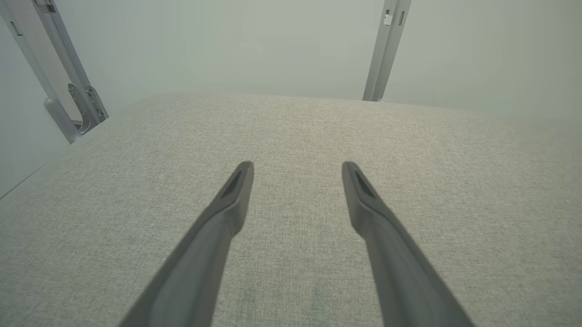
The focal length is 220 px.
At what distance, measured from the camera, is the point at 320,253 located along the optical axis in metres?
0.175

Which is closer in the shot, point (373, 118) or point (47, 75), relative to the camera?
point (373, 118)

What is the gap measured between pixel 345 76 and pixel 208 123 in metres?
0.519

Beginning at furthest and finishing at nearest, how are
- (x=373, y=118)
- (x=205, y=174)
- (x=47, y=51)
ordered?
1. (x=47, y=51)
2. (x=373, y=118)
3. (x=205, y=174)

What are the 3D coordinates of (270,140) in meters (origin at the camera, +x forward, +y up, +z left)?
(0.283, 0.025, 0.027)

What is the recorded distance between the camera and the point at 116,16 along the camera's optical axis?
57.6cm

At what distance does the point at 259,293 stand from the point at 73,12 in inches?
34.14

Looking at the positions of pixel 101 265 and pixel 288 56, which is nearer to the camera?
pixel 101 265

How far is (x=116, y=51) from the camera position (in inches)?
24.85

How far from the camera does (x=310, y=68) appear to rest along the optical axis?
2.208 ft

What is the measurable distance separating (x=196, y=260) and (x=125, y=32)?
798 millimetres

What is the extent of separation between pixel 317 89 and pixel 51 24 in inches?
30.55

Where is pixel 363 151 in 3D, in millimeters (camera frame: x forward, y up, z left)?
(272, 11, -87)

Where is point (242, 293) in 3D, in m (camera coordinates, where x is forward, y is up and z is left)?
(0.154, -0.092, 0.034)

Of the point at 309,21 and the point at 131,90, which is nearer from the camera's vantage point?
the point at 309,21

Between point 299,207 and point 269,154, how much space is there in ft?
0.268

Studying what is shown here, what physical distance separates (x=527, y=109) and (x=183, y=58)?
1142 mm

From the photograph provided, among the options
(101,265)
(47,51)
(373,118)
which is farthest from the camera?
(47,51)

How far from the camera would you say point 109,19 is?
58.0 cm

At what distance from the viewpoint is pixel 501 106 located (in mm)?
726

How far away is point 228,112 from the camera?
33.7 centimetres

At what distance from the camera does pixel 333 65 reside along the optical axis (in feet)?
2.192

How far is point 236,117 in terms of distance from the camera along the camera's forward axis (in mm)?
329
